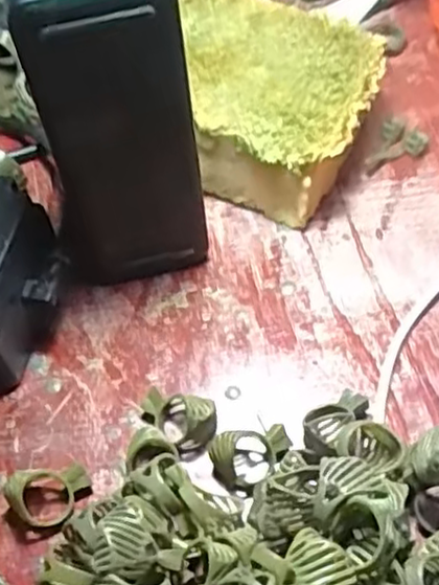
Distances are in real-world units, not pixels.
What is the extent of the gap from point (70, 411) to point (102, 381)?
0.063ft

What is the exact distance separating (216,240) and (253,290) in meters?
0.04

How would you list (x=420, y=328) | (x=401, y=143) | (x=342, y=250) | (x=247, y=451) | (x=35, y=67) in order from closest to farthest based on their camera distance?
1. (x=35, y=67)
2. (x=247, y=451)
3. (x=420, y=328)
4. (x=342, y=250)
5. (x=401, y=143)

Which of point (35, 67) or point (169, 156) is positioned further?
point (169, 156)

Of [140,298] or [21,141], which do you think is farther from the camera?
[21,141]

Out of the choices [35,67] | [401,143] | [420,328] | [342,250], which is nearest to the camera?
[35,67]

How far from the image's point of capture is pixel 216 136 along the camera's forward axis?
0.35 metres

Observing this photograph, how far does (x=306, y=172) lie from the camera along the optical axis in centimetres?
33.8

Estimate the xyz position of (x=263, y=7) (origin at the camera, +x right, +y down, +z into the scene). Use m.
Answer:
(0.022, -0.133, 0.387)

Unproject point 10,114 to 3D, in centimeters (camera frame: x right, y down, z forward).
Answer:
(-10.8, -8.8, 40.5)

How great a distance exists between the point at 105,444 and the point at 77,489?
24 millimetres

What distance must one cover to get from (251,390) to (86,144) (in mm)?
114

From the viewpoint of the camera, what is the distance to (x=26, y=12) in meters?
0.24

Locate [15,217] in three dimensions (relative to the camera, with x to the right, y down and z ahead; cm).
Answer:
(-8.3, -2.8, 31.0)

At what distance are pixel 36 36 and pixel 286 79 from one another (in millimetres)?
144

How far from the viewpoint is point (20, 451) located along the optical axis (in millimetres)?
294

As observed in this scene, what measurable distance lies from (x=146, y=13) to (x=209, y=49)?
0.394 ft

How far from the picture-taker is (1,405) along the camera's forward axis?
30.7 cm

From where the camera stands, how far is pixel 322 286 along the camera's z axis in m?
0.34

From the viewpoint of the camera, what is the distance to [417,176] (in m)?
0.38

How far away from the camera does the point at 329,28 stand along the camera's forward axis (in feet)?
1.24

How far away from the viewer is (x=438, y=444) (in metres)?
0.24

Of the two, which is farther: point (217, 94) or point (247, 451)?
point (217, 94)
